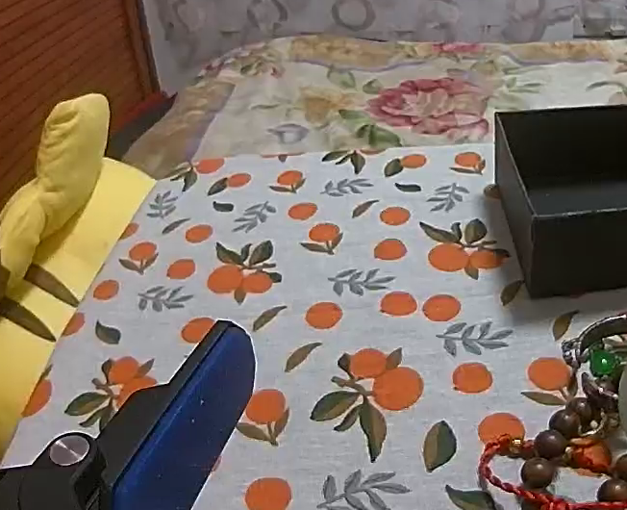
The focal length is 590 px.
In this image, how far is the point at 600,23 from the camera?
1.929 m

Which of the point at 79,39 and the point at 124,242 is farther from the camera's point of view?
the point at 79,39

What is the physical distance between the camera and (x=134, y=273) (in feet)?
1.276

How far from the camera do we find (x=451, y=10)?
79.66 inches

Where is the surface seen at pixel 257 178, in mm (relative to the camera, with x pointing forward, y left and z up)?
(467, 45, 59)

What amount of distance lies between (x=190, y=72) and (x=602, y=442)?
234.8cm

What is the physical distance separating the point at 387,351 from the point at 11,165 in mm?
797

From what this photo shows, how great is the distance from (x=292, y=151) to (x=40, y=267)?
601 mm

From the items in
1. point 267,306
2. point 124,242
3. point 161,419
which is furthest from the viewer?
point 124,242

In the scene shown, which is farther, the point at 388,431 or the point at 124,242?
the point at 124,242

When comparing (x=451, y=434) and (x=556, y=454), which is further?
(x=451, y=434)

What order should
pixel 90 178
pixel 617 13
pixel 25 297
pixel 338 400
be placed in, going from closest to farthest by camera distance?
1. pixel 338 400
2. pixel 25 297
3. pixel 90 178
4. pixel 617 13

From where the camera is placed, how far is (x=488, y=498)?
0.225m

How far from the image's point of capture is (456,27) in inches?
81.06

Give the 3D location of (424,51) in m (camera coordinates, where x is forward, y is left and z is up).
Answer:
(1.419, -0.271, 0.515)

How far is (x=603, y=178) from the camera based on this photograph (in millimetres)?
377

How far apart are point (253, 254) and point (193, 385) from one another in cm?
29.0

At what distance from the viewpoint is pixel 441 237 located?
0.369 m

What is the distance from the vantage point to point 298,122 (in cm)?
117.7

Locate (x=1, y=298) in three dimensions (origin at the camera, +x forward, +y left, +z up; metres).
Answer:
(0.497, 0.295, -0.051)

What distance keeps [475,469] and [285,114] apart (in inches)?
40.58

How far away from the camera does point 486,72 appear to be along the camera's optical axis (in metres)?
1.275

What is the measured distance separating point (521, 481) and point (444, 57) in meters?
1.311
